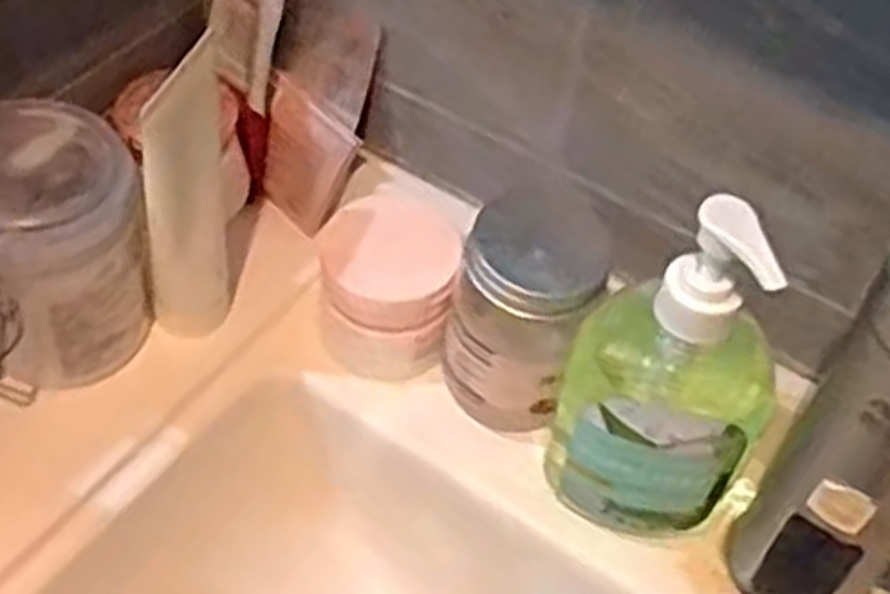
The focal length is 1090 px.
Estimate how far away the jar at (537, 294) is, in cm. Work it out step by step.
Opposite edges: (570, 191), (473, 419)
Actual size ≈ 11.5 cm
Size in the image = sqrt((570 - 473)^2 + (419 - 191)^2) = 248 px
Distance = focal length * actual size / size in the image = 1090 * 11.5 / 248 = 50.5 cm
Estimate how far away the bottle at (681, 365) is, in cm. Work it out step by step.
Opposite edges: (753, 206), (582, 515)
Actual size ≈ 14.5 cm
Size in the image = sqrt((753 - 582)^2 + (515 - 206)^2) = 353 px
Distance = focal length * actual size / size in the image = 1090 * 14.5 / 353 = 44.8 cm
